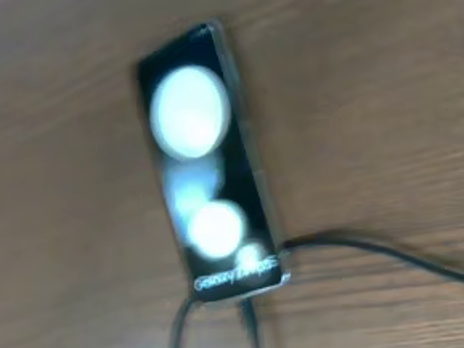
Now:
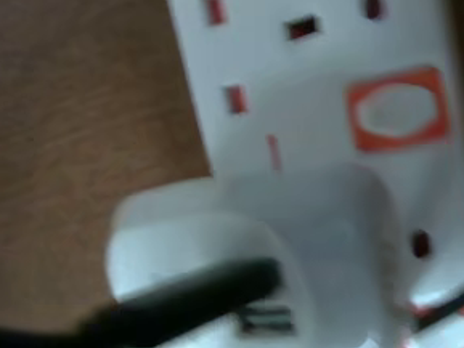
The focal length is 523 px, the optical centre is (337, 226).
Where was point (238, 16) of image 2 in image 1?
out of view
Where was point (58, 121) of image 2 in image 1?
out of view
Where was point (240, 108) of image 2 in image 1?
out of view
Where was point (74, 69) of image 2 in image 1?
out of view
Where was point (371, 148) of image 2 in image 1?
out of view
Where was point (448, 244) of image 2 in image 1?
out of view
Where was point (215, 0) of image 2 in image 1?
out of view
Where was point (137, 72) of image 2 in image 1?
out of view
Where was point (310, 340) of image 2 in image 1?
out of view
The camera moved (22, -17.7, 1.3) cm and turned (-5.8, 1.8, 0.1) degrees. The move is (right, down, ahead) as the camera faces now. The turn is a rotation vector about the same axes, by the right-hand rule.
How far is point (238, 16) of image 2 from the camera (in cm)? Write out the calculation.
Match in image 1: out of view, so can't triangulate
Depth by eye ≈ 12.5 cm
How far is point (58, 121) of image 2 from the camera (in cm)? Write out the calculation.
Match in image 1: out of view, so can't triangulate
Depth by eye ≈ 19.1 cm
